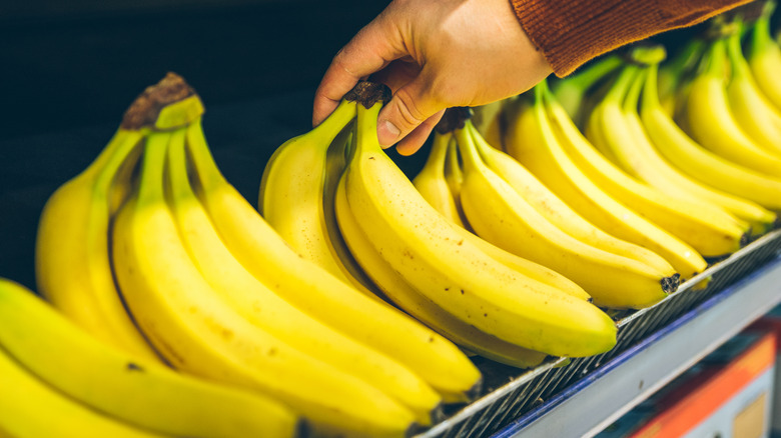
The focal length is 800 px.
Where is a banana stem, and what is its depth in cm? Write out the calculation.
Pixel: (153, 169)
Endpoints: (147, 204), (159, 132)
Size in pixels = √((159 - 147)² + (204 - 132)²) = 73 px
Real size ≈ 3.5 cm
Depth = focal length · real size / size in pixels = 800 · 3.5 / 73 = 38.4 cm
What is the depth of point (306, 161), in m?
0.438
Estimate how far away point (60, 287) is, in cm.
35.4
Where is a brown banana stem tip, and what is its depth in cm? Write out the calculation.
Pixel: (155, 101)
Endpoints: (120, 127), (183, 80)
Size in pixels = √((183 - 120)² + (127 - 80)²) = 79 px
Real size ≈ 3.7 cm
Depth = focal length · real size / size in pixels = 800 · 3.7 / 79 = 37.5 cm
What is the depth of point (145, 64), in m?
0.502
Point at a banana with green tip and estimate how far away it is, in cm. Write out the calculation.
Pixel: (279, 309)
Endpoints: (167, 181), (430, 423)
Size in pixels = √((430 - 167)² + (423 - 181)²) = 357 px
Real size ≈ 16.3 cm
Depth = focal length · real size / size in pixels = 800 · 16.3 / 357 = 36.5 cm
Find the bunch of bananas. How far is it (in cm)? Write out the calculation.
Pixel: (419, 247)
Endpoints: (277, 151), (587, 355)
Size in pixels = √((587 - 277)² + (355 - 151)²) = 371 px
Real size ≈ 19.5 cm
Depth = focal length · real size / size in pixels = 800 · 19.5 / 371 = 42.0 cm
